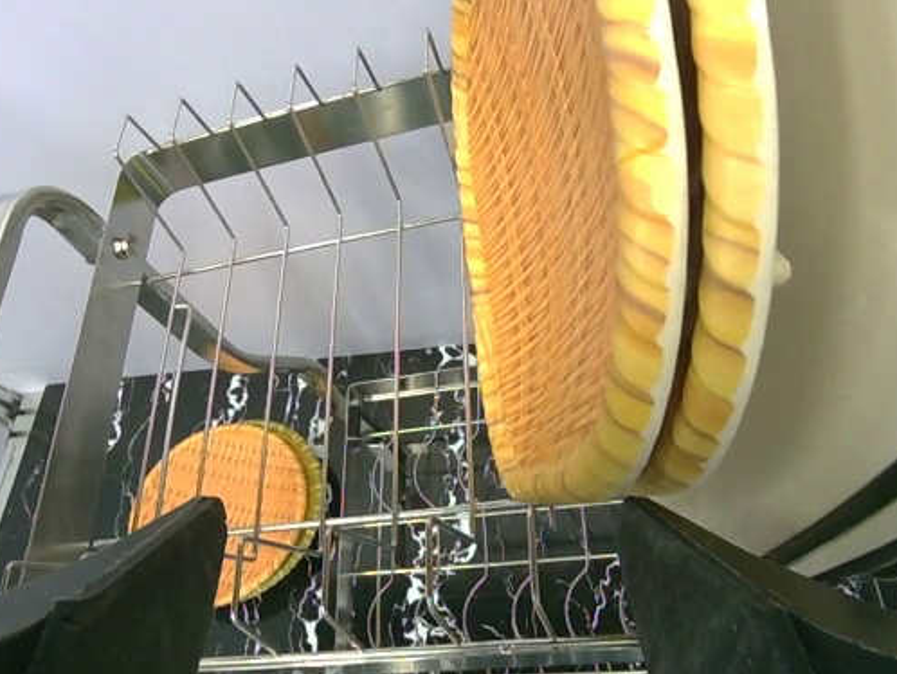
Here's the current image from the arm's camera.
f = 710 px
Which direction, right or left, would a camera pan that heads away from the orange woven plate at (x=730, y=11)?
1: right
2: left
2

Suppose two grippers wait at opposite side edges of the image. Which one, right or left, has the shorter reach to the orange woven plate at (x=730, y=11)?
1: right
2: left
1

